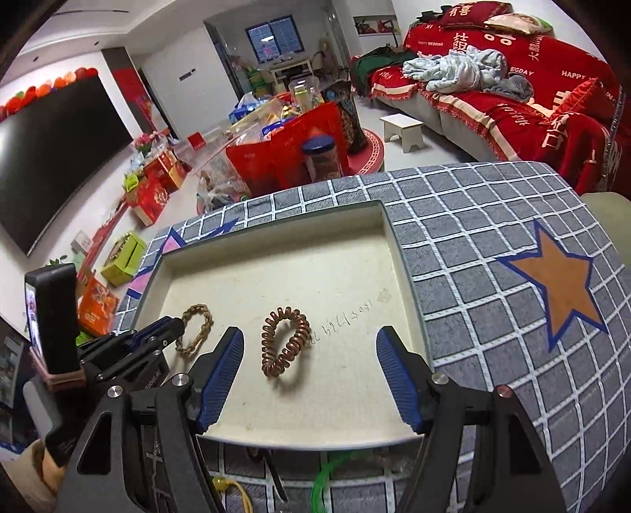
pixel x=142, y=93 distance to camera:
84.2 inches
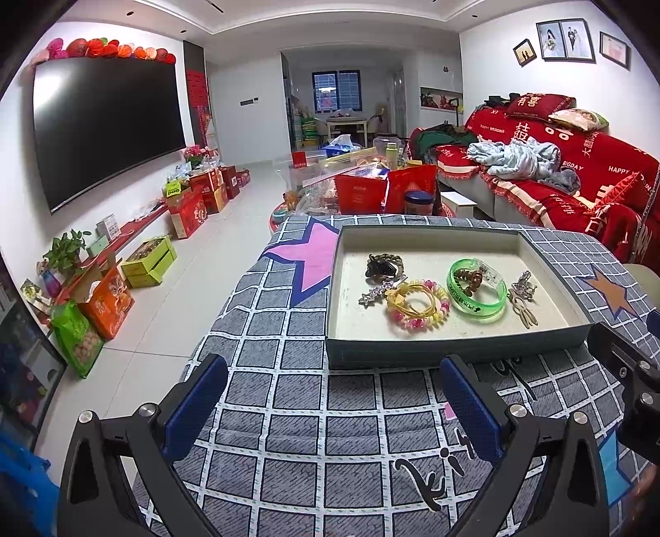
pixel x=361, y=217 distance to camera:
17.9 inches
